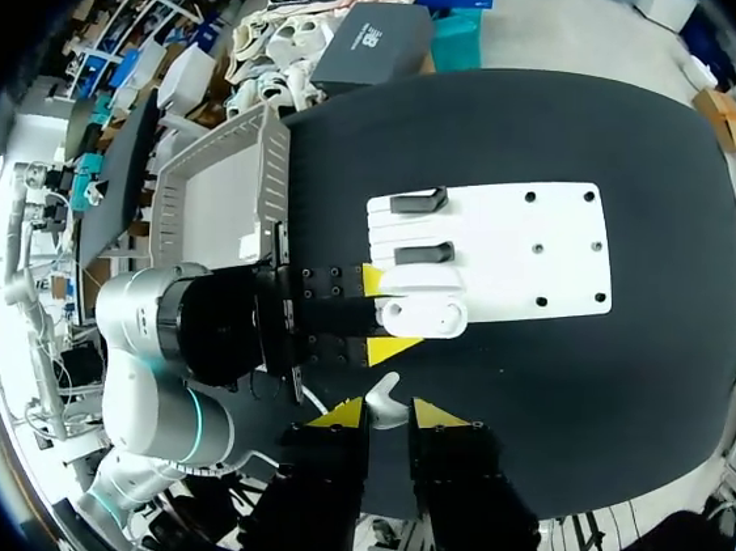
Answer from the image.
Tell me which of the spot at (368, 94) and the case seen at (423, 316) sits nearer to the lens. The closer one is the case seen at (423, 316).
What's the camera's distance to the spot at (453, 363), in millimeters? Roughly 314 mm.
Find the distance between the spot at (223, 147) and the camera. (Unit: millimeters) It's about 425 mm away.
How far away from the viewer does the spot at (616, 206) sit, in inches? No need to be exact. Estimated at 9 in.
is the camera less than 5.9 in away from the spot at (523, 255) no
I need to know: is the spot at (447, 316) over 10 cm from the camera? yes
